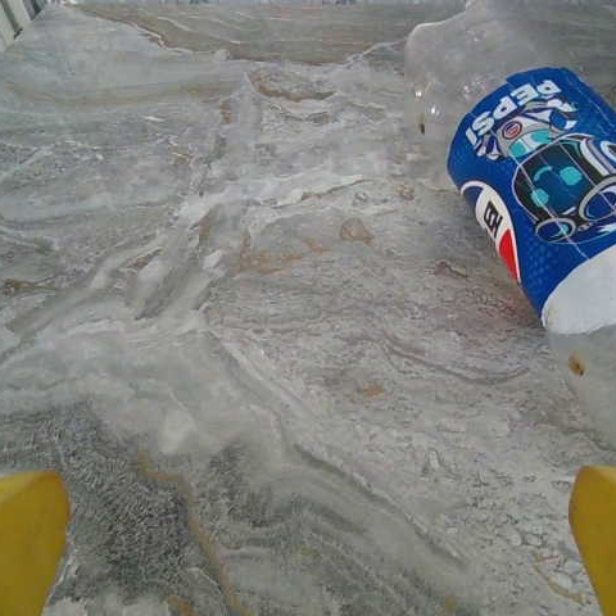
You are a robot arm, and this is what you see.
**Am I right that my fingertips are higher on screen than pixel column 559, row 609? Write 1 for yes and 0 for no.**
1

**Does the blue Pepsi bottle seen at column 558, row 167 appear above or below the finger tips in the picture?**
Above

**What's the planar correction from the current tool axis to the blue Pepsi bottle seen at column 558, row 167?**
Right 0.077 m / up 0.044 m

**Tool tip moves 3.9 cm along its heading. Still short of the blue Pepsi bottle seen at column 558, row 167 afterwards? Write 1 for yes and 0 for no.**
1

